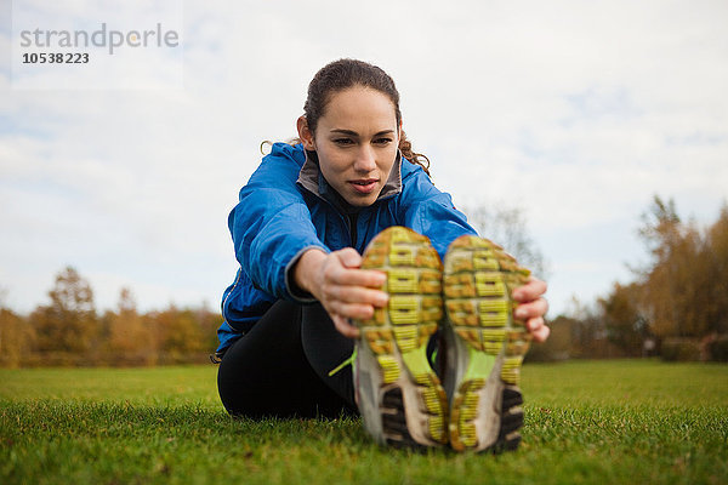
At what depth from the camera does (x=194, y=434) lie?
89.7 inches

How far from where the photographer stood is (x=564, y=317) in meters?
48.7

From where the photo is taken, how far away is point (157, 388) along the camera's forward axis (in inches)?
348

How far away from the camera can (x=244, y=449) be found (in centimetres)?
193

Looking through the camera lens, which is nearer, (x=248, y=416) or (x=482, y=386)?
(x=482, y=386)

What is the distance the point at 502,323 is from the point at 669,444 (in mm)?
950

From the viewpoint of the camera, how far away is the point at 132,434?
2.29 m

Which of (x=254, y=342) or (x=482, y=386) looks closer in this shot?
(x=482, y=386)

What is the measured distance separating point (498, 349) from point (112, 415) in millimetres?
2313

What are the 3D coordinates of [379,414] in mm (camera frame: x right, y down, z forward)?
(50, 563, 1782)

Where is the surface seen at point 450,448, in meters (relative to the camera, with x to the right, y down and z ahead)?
(0.29, 0.70, 1.85)

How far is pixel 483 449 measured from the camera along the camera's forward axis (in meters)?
1.79

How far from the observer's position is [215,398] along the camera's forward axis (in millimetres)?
6000

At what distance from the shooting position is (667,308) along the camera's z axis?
3195cm

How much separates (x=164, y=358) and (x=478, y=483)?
3729 cm

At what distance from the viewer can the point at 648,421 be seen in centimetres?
306

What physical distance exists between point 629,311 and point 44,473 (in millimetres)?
52604

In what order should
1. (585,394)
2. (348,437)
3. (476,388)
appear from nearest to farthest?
1. (476,388)
2. (348,437)
3. (585,394)

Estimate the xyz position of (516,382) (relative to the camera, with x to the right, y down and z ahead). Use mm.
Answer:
(512, 471, 1825)

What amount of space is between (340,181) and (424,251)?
0.95 metres

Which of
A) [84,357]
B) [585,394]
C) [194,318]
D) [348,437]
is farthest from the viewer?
[194,318]

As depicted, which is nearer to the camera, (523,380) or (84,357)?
(523,380)

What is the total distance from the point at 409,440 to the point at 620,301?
5239 cm
